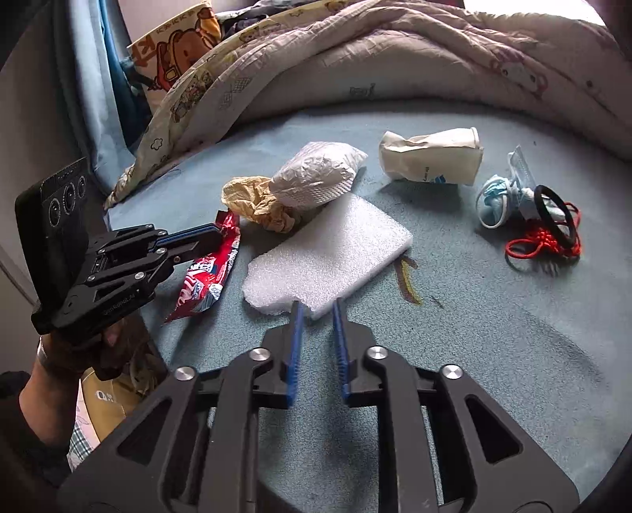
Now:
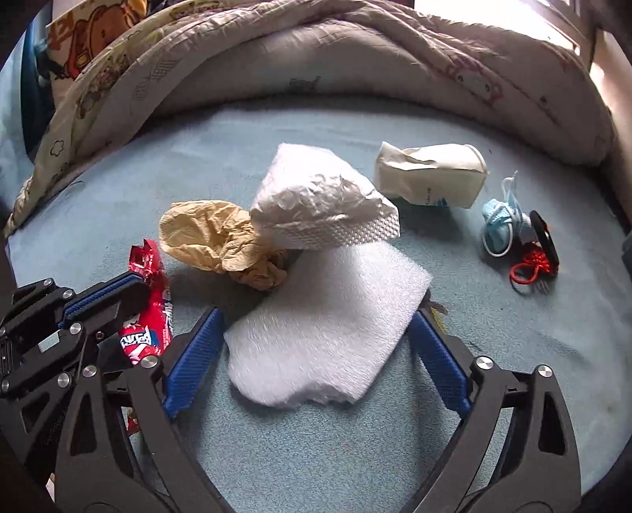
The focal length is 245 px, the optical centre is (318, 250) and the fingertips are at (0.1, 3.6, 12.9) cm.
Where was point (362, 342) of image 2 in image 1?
[332, 274]
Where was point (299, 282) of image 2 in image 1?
[306, 231]
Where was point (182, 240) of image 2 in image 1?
[236, 198]
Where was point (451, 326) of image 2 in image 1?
[417, 279]
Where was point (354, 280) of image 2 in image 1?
[342, 232]
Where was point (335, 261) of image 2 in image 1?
[333, 218]
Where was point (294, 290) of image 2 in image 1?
[300, 235]
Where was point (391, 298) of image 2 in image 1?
[366, 247]
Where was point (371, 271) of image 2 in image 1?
[357, 227]
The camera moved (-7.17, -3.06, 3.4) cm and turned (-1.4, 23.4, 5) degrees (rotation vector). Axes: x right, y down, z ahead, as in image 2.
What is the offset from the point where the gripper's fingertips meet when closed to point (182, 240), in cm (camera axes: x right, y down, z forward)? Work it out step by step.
Same point in image 1: (236, 198)
Lens distortion: too large to triangulate
Estimated depth ≈ 11.4 cm
Right of the camera ≈ -7.1 cm
Down from the camera ≈ -0.5 cm
From the fingertips = (right, down, depth) - fingertips = (-7.1, -0.5, 11.4) - (0.1, 3.6, 12.9) = (-7.2, -4.1, -1.5) cm
Is that point where the fingertips would close? no
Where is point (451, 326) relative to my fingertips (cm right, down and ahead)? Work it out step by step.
Same point in image 1: (417, 279)
Lens distortion: too large to triangulate
Estimated depth ≈ 11.4 cm
Right of the camera ≈ 7.2 cm
Down from the camera ≈ 4.2 cm
From the fingertips = (right, down, depth) - fingertips = (7.2, 4.2, 11.4) - (0.1, 3.6, 12.9) = (7.1, 0.6, -1.5) cm
Is that point where the fingertips would close? no
